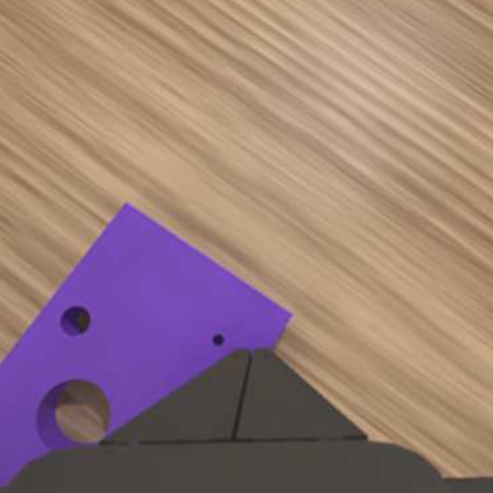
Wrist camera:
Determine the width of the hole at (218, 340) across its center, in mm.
around 5 millimetres
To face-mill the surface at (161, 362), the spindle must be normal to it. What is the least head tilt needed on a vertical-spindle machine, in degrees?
around 0°
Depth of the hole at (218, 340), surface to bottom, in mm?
around 7 millimetres
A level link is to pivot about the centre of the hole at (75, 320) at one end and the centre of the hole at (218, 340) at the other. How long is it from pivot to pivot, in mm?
around 61 millimetres
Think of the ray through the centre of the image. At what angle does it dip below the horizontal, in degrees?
around 81°
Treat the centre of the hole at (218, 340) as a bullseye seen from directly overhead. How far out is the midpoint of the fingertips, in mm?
around 16 millimetres
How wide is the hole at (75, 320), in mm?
around 13 millimetres
